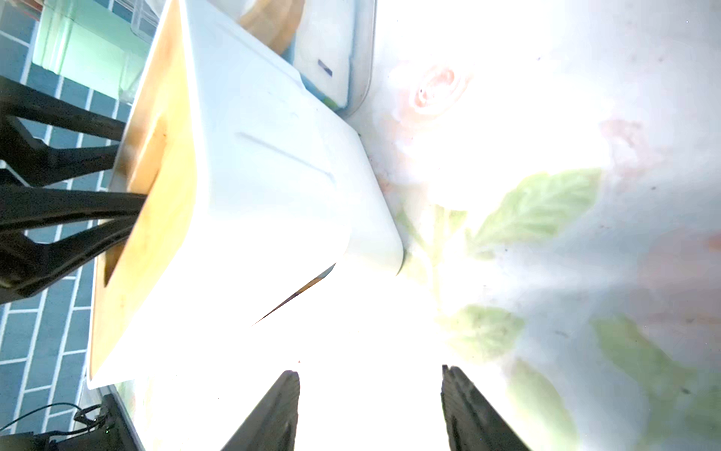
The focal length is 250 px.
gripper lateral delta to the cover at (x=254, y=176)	Left: 35 mm.
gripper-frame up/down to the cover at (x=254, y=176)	Up: 68 mm.
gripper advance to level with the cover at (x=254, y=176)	15 mm.
